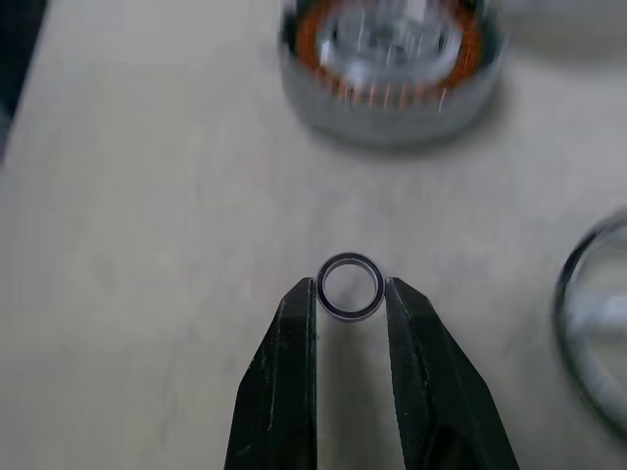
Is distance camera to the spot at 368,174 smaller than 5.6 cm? no
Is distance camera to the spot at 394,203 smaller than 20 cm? yes
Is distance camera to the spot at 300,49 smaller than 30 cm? yes
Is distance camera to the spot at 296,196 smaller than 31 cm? yes
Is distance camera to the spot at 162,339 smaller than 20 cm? yes
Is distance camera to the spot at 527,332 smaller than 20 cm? yes
